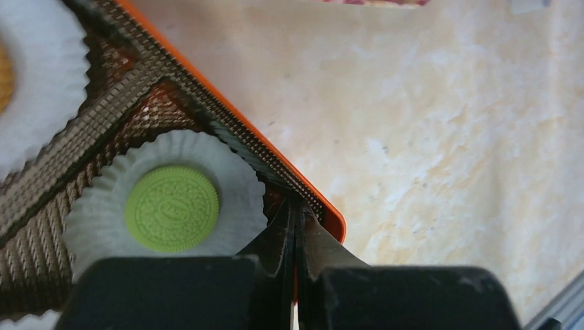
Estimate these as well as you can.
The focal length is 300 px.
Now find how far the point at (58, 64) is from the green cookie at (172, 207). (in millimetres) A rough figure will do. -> 73
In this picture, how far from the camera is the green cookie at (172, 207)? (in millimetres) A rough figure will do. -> 136
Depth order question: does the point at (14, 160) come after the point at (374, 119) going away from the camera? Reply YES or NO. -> NO.
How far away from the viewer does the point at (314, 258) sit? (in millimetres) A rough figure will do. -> 76
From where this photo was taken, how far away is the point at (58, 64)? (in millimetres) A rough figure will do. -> 117
